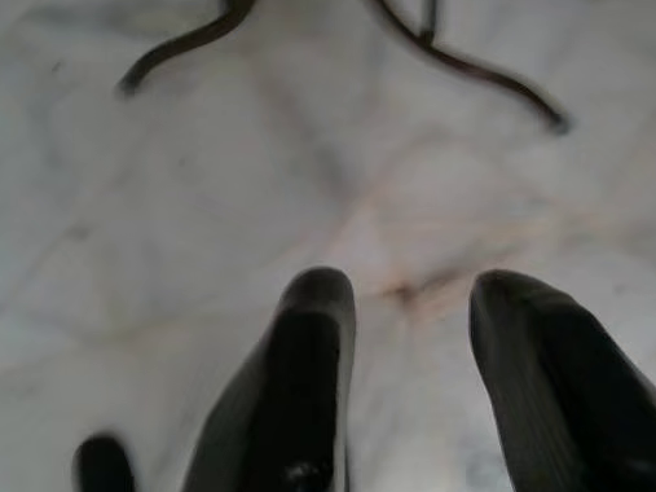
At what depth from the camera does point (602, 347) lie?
0.214ft

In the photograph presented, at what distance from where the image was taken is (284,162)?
787 mm

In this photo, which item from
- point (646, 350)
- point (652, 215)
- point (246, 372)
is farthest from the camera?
point (652, 215)

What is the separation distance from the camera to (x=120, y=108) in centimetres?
83.1

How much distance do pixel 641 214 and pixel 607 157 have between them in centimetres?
9.6

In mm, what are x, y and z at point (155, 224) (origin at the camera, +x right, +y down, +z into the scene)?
(-255, -31, 783)

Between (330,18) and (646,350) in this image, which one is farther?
(330,18)

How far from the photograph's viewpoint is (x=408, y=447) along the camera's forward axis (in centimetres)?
63.0

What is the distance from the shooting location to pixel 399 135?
0.774 metres

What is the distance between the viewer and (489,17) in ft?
2.672

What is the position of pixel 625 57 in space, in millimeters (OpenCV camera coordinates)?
(456, -289, 788)

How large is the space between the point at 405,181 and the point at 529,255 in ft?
0.649

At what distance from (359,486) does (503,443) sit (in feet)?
1.980

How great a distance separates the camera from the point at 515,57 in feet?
2.612

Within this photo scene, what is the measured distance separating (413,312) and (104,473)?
431mm

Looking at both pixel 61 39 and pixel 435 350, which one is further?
pixel 61 39

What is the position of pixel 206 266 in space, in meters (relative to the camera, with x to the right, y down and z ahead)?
(-0.173, 0.029, 0.751)

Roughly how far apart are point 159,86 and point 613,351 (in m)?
0.866

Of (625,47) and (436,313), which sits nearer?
(436,313)

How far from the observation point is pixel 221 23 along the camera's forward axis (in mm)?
682

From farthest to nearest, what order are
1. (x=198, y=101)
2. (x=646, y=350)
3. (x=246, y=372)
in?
(x=198, y=101), (x=646, y=350), (x=246, y=372)

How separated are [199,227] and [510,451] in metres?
0.731

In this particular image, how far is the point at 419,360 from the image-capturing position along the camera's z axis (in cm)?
65.3
